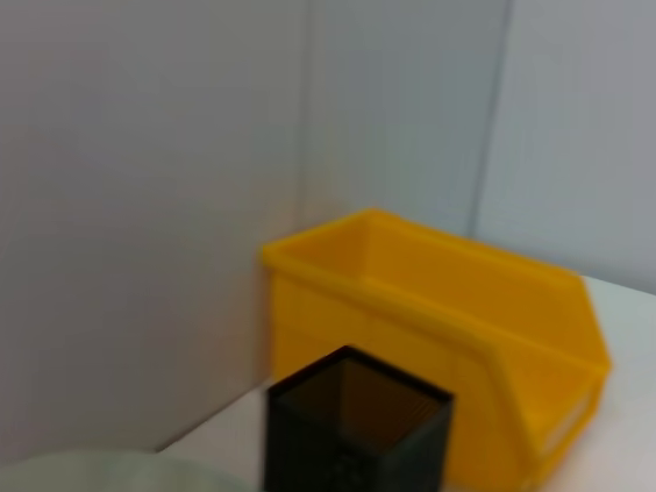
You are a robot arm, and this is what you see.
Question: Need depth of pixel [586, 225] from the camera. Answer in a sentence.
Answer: I'd say 858 mm.

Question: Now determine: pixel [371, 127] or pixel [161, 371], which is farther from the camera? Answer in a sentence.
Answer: Pixel [371, 127] sits farther back.

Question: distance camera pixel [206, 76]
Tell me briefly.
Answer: Somewhere near 426 mm.

